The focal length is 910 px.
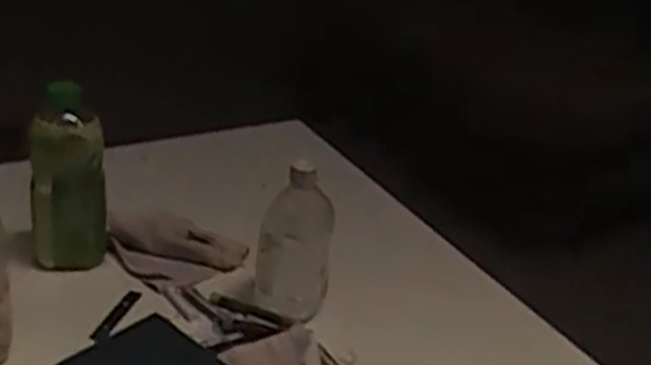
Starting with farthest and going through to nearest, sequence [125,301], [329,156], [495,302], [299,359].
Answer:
[329,156], [495,302], [125,301], [299,359]

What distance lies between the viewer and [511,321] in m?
1.151

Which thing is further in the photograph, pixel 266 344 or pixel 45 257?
pixel 45 257

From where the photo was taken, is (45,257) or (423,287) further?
(423,287)

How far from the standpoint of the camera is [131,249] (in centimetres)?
112.7

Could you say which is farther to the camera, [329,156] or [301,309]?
[329,156]

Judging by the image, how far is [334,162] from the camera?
135.8 cm

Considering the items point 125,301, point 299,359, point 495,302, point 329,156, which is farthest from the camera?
point 329,156

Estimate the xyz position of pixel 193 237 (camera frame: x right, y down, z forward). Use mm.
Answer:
(-165, 69, 1130)

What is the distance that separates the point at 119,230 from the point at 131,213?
50mm

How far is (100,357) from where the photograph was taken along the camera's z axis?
0.861 meters

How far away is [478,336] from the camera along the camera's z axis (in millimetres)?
1157

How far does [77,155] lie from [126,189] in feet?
0.740

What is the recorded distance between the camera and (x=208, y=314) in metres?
1.037

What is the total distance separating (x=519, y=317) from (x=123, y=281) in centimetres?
49.4

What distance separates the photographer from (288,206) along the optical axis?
3.373 feet

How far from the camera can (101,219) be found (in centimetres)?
111.1

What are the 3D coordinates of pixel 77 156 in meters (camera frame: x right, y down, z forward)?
(-0.275, -0.029, 1.005)

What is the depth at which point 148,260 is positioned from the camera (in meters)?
1.109

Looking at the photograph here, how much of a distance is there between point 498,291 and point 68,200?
1.802 feet

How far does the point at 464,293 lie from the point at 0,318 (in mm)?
577

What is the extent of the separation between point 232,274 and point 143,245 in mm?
117

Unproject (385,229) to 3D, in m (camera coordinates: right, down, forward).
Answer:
(0.085, 0.066, 1.284)
